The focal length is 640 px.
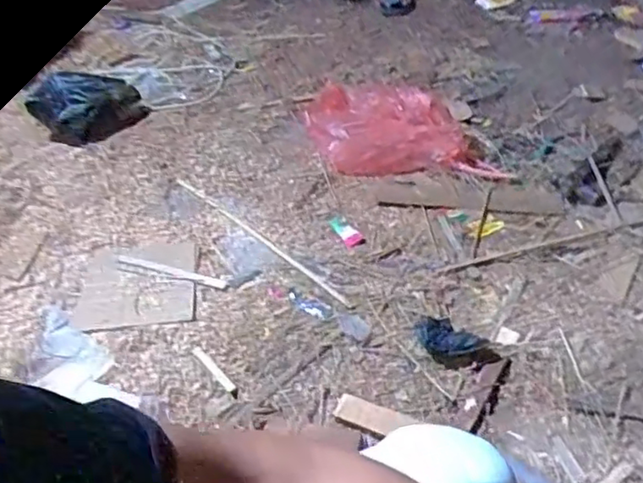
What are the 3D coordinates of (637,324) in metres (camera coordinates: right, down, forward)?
(0.508, 0.134, 1.030)

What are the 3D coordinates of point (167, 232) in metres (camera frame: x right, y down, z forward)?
(-0.295, -0.017, 1.224)

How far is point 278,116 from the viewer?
1.41m

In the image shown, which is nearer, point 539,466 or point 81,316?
point 539,466

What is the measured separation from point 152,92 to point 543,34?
101.3cm

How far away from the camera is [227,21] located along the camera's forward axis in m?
1.62

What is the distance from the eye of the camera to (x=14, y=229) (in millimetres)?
1225

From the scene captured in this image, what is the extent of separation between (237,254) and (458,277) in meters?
0.40

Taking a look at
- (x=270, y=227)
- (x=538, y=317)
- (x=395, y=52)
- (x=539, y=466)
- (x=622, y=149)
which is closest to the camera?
(x=539, y=466)

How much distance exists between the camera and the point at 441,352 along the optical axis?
3.325 feet

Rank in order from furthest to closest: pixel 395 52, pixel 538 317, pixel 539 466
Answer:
pixel 395 52 → pixel 538 317 → pixel 539 466

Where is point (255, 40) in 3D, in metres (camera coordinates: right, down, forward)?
(-0.171, -0.517, 1.647)

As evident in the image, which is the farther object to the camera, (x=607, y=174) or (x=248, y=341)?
(x=607, y=174)

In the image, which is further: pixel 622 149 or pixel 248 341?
pixel 622 149

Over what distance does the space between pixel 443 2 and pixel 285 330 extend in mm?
1047

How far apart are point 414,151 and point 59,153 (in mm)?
735

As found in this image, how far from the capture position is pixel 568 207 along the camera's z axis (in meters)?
1.21

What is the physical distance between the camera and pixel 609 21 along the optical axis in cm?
173.6

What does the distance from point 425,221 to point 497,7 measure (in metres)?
0.84

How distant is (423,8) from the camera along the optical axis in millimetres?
1652

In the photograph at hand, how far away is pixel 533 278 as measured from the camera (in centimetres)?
110.7

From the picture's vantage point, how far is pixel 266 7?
1.67m

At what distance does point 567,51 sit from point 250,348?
115.2 cm
